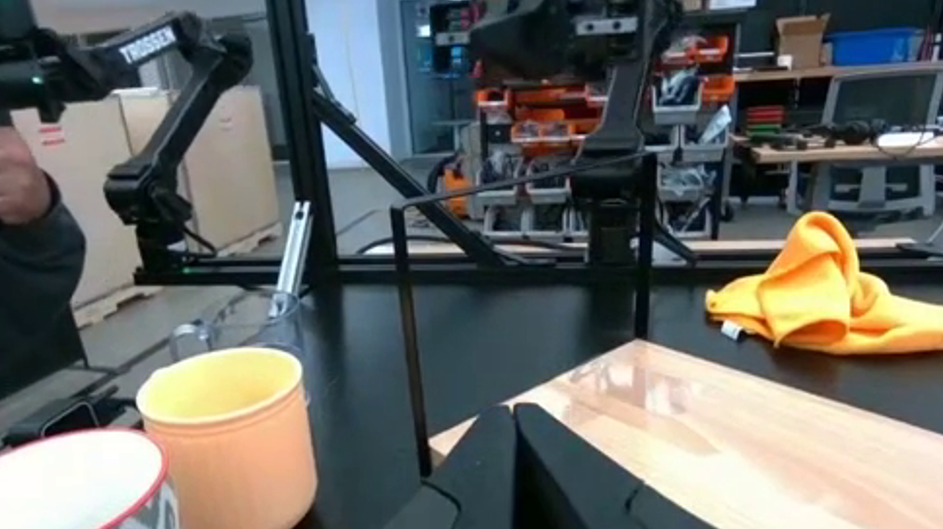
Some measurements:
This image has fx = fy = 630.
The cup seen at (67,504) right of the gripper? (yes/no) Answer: No
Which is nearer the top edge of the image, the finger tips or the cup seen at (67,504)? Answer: The finger tips
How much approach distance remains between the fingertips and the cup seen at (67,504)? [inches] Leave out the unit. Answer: 4.2
